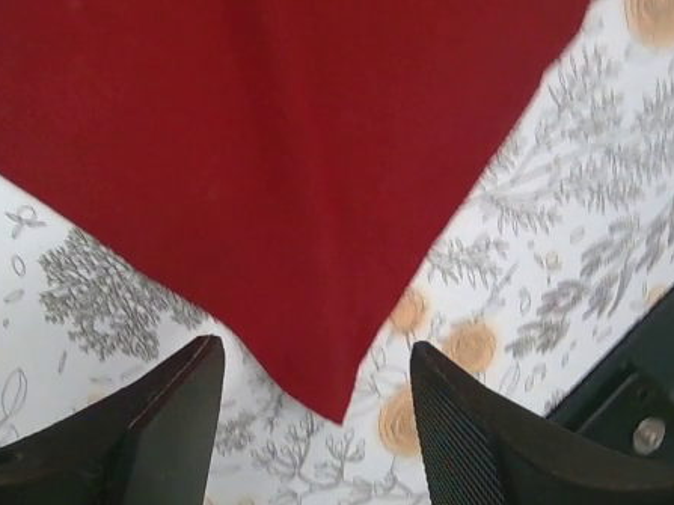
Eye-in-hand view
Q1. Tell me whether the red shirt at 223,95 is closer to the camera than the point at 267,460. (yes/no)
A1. yes

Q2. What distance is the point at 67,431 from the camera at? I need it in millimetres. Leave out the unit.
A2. 85

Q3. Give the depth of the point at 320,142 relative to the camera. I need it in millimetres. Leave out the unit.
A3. 233

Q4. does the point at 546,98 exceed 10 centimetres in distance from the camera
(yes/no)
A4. yes

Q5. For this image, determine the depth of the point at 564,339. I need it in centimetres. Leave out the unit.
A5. 29.0

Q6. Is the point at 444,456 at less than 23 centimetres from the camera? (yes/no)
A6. yes

